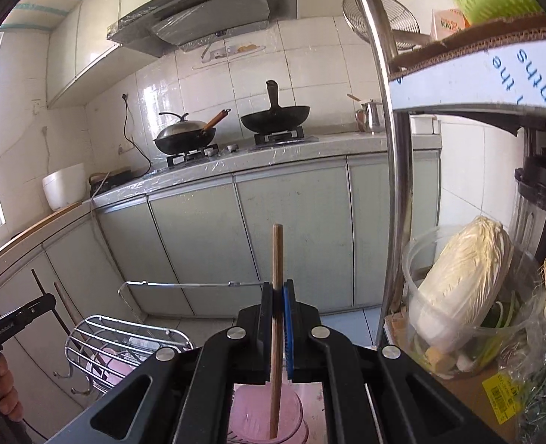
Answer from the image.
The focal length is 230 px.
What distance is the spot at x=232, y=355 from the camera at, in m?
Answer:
0.070
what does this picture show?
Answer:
a gripper's view of a home kitchen, with pans on the stove, cabinets below the counter and a shelf of vegetables off to the right.
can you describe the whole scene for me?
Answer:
it's a kitchen with white tiled walls, pale cabinets and a counter holding two dark pans on a stove under a range hood. on the right there's a shelf with a clear bin holding a big pale cabbage, and on the left a wire rack. black gripper fingers come up from the bottom, with a thin wooden stick standing upright between them in view.
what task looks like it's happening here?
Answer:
it looks like a gripper is being used to handle a wooden stick in a kitchen, though the exact goal isn't clear.
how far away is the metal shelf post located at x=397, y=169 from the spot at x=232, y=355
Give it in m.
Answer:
0.307
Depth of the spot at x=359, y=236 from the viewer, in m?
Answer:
0.825
